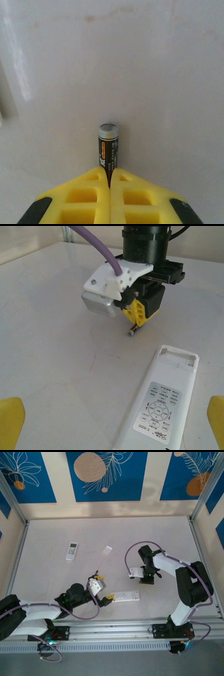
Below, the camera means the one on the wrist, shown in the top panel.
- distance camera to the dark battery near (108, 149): 8.5 cm
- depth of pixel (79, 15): 7.5 cm
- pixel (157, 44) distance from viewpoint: 7.9 cm
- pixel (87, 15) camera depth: 7.5 cm
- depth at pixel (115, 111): 9.0 cm
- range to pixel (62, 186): 7.0 cm
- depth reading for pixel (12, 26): 7.7 cm
